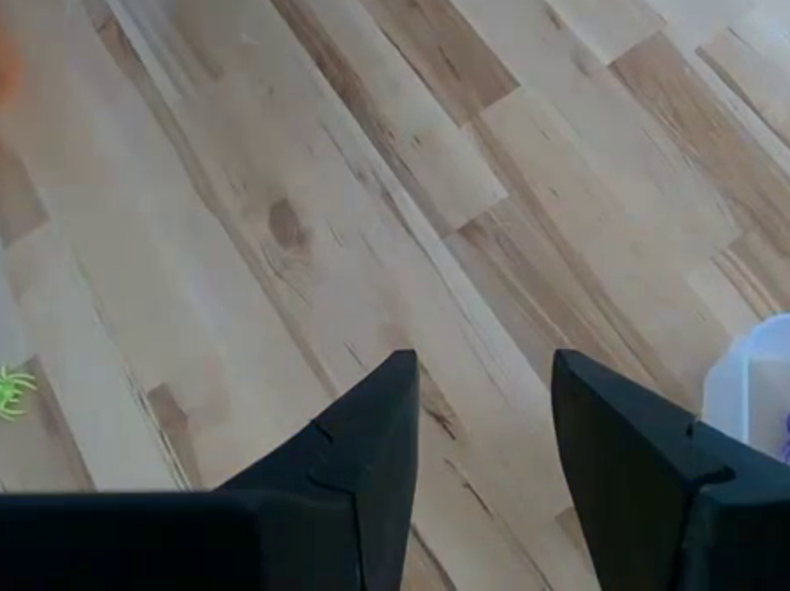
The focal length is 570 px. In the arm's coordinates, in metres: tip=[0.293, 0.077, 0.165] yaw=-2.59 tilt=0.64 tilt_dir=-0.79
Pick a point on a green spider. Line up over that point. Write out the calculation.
Green spider: at (9, 383)
Spot straight below the gripper: (522, 404)
Gap right in the picture ~ -0.281 m
Gap up in the picture ~ 0.009 m
Picture right, in the arm's axes = (cos(yaw), sin(yaw)) = (cos(-2.59), sin(-2.59)) = (-0.852, -0.524)
Picture up, in the arm's axes = (-sin(yaw), cos(yaw)) = (0.524, -0.852)
Move = gap right * picture right + gap up * picture up = -0.281 * (-0.852, -0.524) + 0.009 * (0.524, -0.852) = (0.244, 0.140) m
Target = tip + move = (0.293, 0.077) + (0.244, 0.140) = (0.537, 0.217) m
Length of the move = sqrt(0.244**2 + 0.140**2) = 0.281 m
Lined up to begin with (within 0.02 m)? 0.281 >= 0.02, so no
